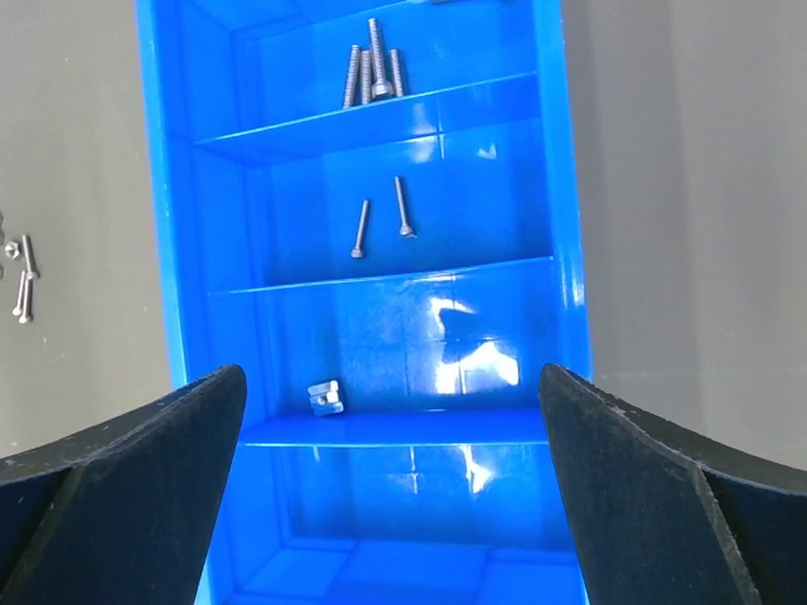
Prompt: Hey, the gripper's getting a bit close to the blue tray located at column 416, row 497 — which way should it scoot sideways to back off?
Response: Left

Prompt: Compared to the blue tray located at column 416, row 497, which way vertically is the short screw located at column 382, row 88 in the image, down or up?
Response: Up

